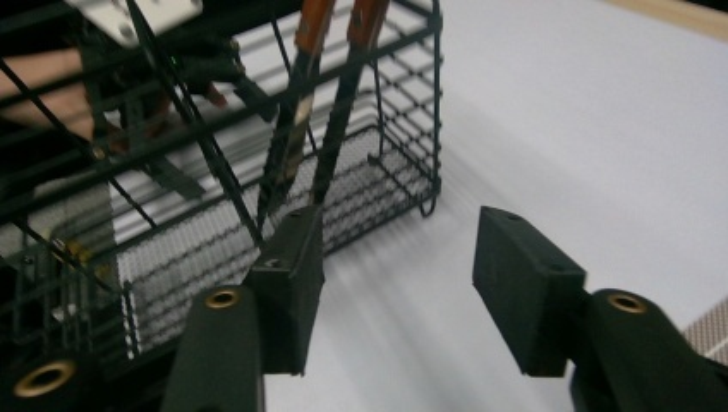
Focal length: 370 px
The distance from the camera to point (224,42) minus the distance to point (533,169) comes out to 49 mm.
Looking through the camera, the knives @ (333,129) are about 197 mm away.
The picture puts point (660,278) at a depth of 195 mm.
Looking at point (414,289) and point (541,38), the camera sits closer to point (414,289).
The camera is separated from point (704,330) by 177 mm.
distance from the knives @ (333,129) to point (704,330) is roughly 205 mm
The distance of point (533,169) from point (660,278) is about 96 mm.
